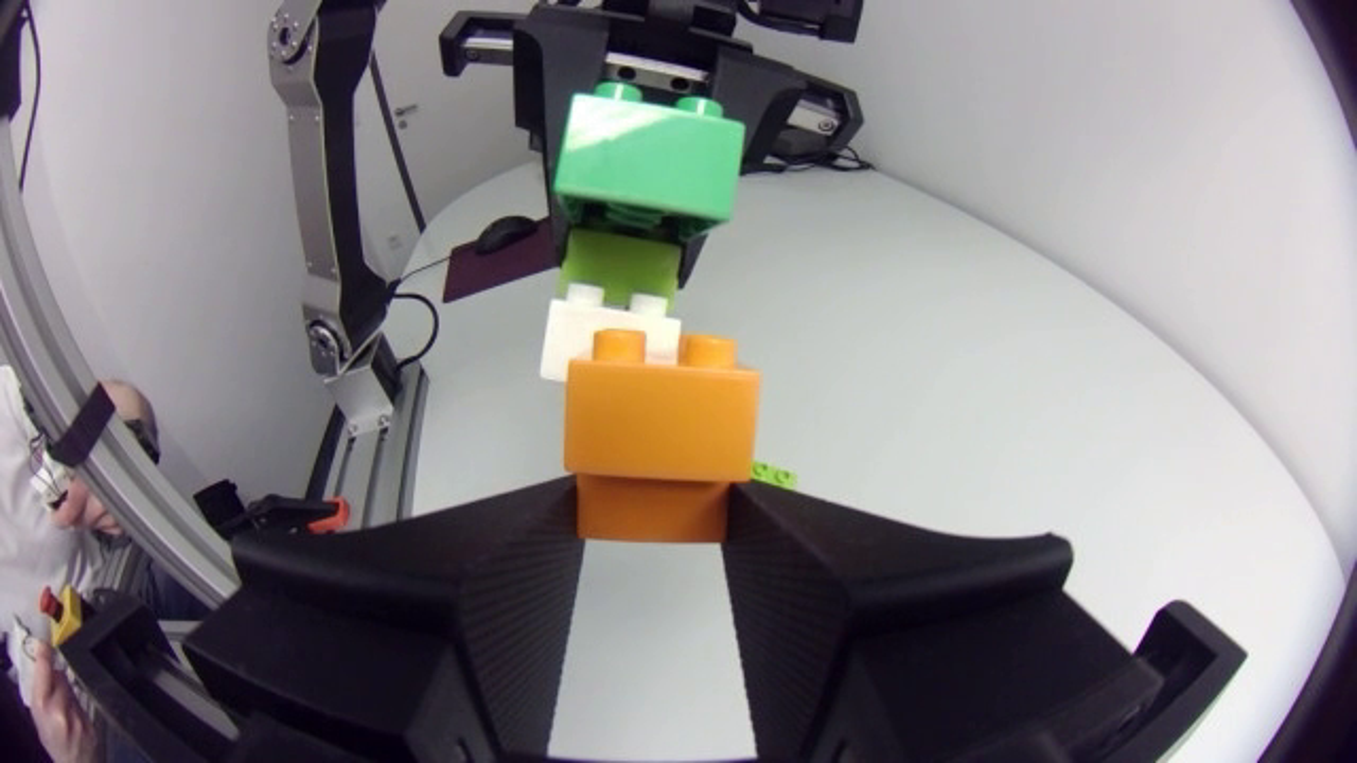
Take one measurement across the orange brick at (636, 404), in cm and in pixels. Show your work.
Physical size ~ 3.6 cm
Edges: (568, 400), (756, 412)
Apparent size = sqrt((756 - 568)**2 + (412 - 400)**2) = 188 px
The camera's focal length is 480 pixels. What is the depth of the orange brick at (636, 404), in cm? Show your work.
Distance = focal length * physical size / apparent size = 480 * 3.6 / 188 = 9.2 cm
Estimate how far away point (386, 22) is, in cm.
189.7
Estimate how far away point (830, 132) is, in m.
0.169
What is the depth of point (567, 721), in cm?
22.1
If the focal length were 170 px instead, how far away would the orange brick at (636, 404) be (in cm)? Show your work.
Distance = focal length * physical size / apparent size = 170 * 3.6 / 188 = 3.3 cm
